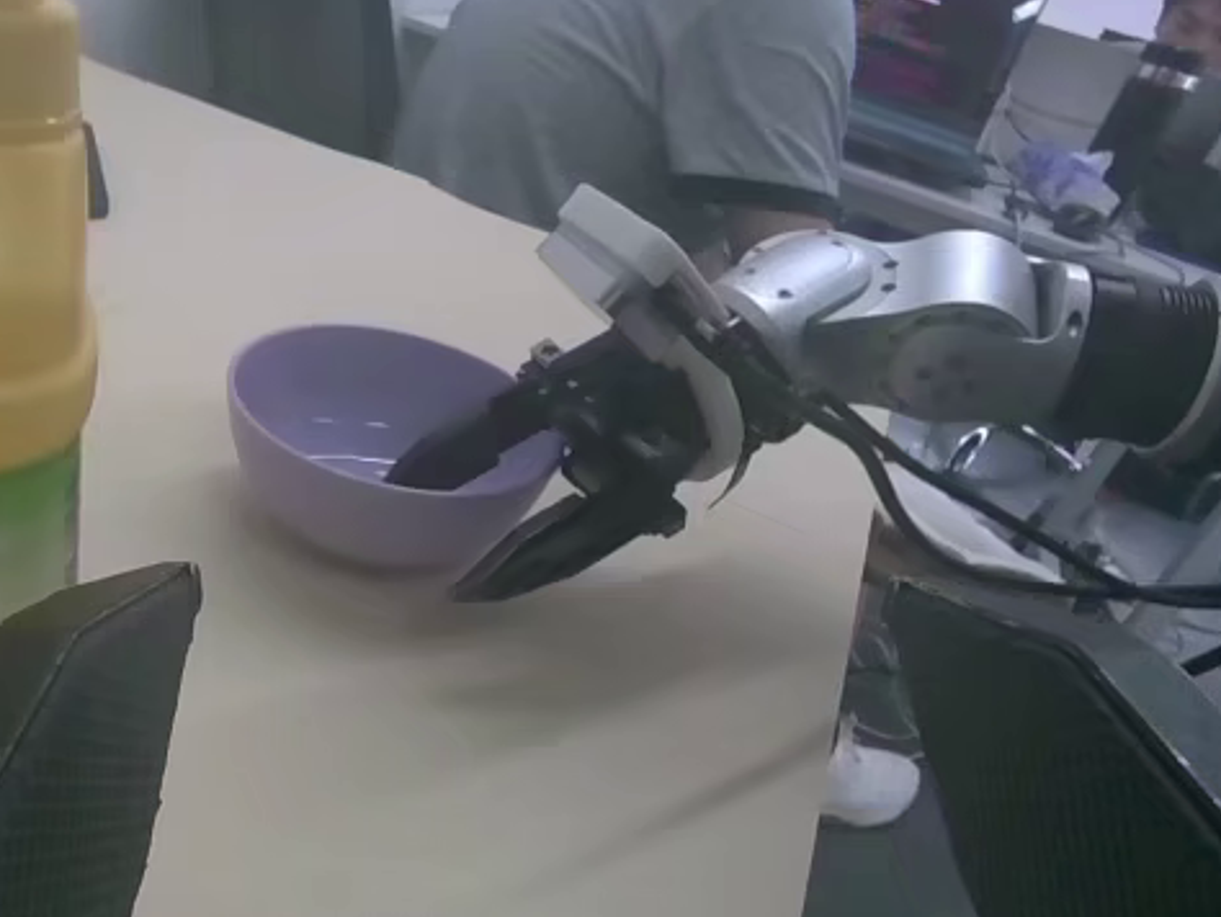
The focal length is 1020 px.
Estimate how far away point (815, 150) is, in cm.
89.8
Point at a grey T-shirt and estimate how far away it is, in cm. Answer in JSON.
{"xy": [663, 65], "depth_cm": 89.7}
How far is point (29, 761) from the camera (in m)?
0.064
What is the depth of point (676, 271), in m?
0.320
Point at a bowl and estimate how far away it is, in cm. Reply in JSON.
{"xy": [302, 410], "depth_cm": 42.5}
